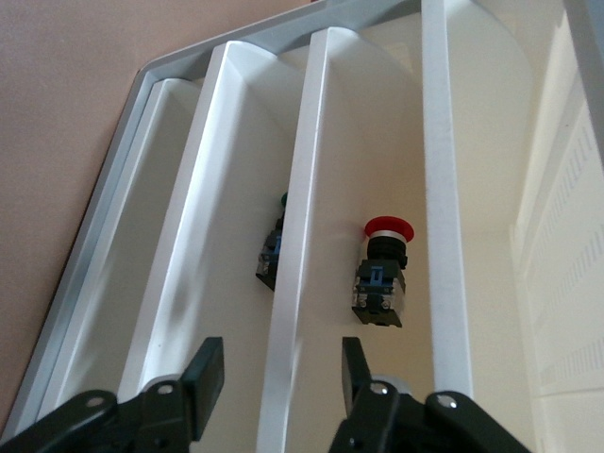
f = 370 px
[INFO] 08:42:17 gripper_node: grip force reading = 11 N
[request] What is the distance between the point at (322, 126) and the red-capped button at (382, 273), measured point to point? In inches, please.
[reply] 4.4
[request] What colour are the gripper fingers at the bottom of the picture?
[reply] Black
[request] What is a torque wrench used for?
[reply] Tightening bolts to a set torque
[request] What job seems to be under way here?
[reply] Picking or sorting parts in a divided bin
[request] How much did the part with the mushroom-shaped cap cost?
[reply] Can't tell from the photo
[request] Would you say the red-capped button at (382, 273) or the point at (262, 419) is farther from the camera?
[reply] red-capped button at (382, 273)
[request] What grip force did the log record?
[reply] 11 N
